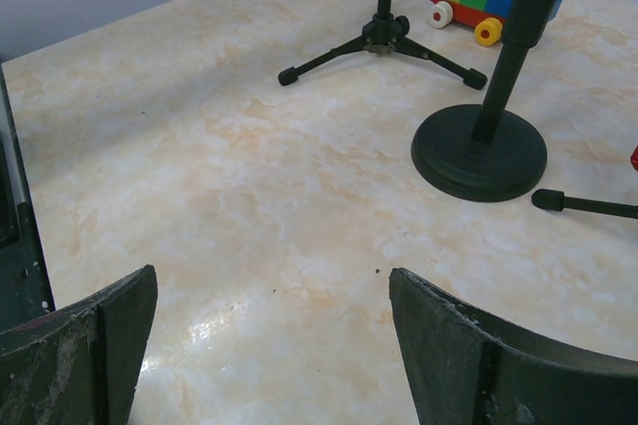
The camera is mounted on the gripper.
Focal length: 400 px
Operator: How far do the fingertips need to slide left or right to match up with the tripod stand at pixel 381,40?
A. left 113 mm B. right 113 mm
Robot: B.
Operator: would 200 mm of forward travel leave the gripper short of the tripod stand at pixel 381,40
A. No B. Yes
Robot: B.
